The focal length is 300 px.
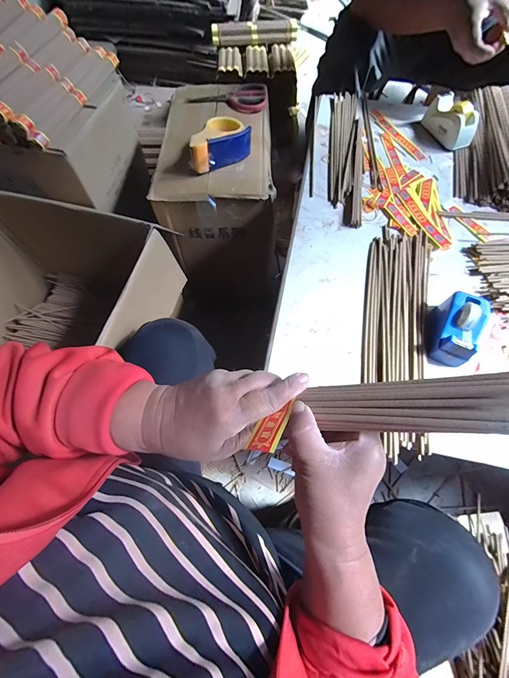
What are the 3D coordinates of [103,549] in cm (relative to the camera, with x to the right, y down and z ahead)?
(-9.0, 12.6, 18.0)

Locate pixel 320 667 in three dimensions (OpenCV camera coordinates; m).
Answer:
(0.043, 0.216, 0.197)

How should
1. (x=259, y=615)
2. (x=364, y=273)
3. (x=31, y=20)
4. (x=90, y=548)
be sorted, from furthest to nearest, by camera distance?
(x=31, y=20) → (x=364, y=273) → (x=259, y=615) → (x=90, y=548)

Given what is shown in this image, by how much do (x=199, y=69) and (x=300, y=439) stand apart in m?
1.746

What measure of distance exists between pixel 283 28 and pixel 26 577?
157.3 cm

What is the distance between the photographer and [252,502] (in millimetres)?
754

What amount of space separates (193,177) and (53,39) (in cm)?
45.2

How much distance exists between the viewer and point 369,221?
559mm

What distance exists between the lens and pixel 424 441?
39.6 centimetres

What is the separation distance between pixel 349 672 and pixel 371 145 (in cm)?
79.9

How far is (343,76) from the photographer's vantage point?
81.7 cm

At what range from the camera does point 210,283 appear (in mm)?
875

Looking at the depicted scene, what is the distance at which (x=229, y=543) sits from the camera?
254 millimetres

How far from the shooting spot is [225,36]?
107.2 centimetres

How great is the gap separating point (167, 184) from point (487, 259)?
633 millimetres

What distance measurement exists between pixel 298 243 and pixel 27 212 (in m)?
0.584

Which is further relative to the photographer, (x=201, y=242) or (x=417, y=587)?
(x=201, y=242)

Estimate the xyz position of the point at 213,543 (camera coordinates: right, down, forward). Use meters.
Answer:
(-0.031, 0.155, 0.227)

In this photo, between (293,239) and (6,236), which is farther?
(6,236)

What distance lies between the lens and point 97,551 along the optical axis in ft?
0.582

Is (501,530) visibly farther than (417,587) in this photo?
Yes

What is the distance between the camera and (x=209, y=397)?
0.227 m

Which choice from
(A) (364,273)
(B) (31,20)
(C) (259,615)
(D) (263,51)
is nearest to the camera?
(C) (259,615)
